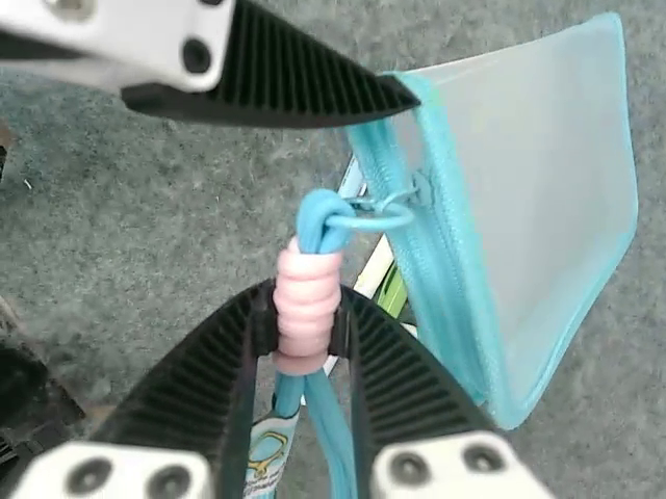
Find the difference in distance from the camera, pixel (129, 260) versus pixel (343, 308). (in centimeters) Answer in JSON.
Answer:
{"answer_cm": 12.5}
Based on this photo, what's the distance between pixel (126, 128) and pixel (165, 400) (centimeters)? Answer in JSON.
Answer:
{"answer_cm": 20.1}
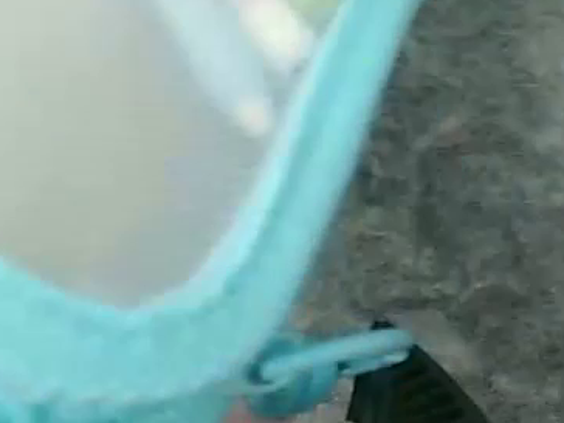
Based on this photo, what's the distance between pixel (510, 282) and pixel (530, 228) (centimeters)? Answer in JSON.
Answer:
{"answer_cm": 1.4}
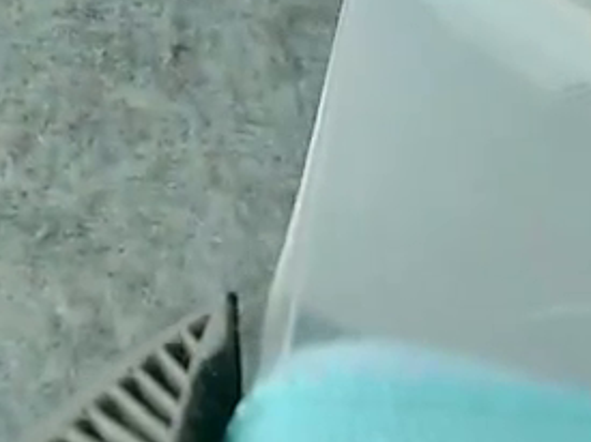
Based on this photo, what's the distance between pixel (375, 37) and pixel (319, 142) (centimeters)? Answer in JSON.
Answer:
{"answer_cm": 2.7}
